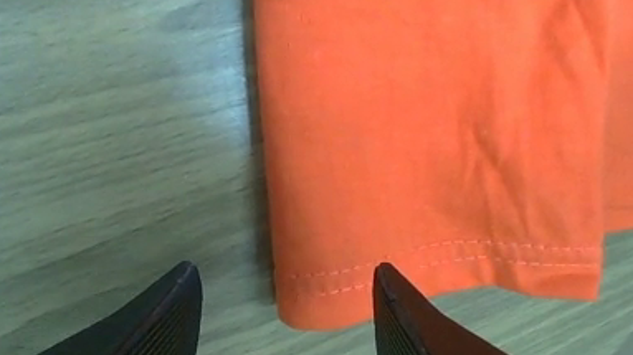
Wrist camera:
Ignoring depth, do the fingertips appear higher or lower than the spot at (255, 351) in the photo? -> higher
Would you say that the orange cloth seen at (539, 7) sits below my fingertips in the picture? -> no
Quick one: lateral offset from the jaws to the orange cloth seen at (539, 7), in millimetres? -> 71 millimetres to the right
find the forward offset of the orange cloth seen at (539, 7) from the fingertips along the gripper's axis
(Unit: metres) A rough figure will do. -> 0.08 metres
